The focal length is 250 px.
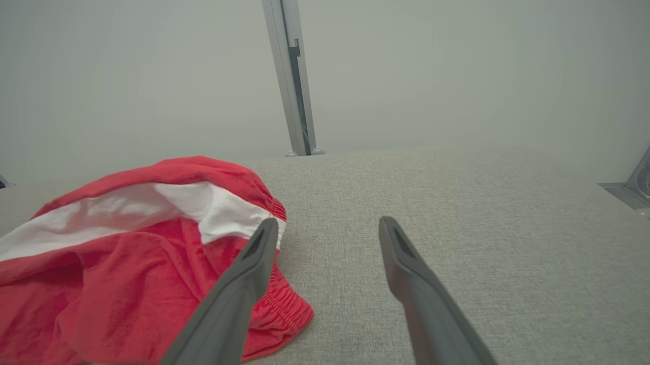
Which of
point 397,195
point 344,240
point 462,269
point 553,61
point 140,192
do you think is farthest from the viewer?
point 553,61

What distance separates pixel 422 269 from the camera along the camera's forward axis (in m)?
0.078

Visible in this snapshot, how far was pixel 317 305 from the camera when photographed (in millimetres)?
173

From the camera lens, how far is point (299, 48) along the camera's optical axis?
560 millimetres

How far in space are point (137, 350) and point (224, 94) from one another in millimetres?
604

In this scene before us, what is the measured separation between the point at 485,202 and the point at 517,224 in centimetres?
3.8

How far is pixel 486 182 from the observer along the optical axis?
0.284 m

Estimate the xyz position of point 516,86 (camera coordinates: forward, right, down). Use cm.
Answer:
(57.3, 44.9, -27.1)

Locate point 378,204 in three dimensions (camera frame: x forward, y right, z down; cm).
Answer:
(26.3, 5.6, 0.2)

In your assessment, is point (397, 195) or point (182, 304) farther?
point (397, 195)

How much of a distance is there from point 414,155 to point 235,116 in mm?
481

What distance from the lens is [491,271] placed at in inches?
7.36

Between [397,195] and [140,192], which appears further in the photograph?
[397,195]

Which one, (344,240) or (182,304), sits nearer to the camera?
(182,304)

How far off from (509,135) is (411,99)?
28.5cm

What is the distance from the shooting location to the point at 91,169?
29.17 inches

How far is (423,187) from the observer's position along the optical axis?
0.935 feet

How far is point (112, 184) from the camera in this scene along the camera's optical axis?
6.41 inches

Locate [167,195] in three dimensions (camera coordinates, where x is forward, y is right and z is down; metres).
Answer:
(0.159, -0.101, -0.004)

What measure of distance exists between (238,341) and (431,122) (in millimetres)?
689

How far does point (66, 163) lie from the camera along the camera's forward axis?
73.3 centimetres

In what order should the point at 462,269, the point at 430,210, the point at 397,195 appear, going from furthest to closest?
the point at 397,195 → the point at 430,210 → the point at 462,269

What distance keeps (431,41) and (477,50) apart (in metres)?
0.106
